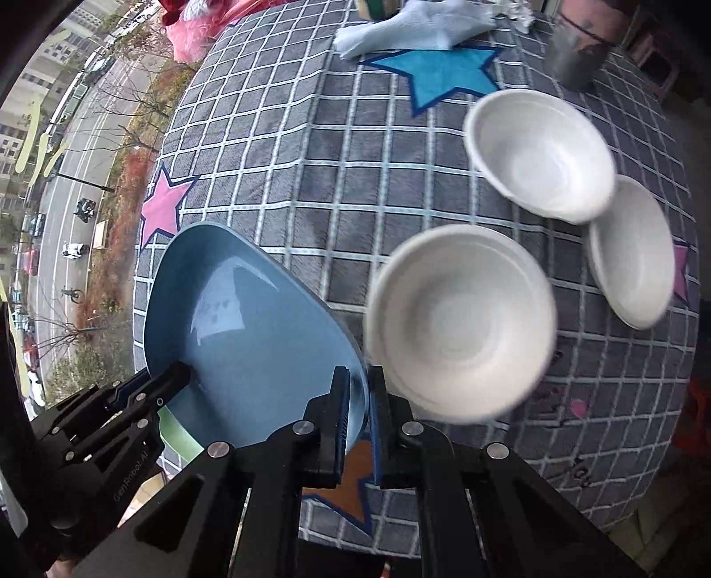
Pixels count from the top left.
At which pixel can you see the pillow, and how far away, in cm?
not found
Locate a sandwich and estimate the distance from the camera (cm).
can't see any sandwich
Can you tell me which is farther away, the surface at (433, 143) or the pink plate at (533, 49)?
no pink plate in this image
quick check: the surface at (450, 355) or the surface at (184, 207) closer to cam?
the surface at (450, 355)
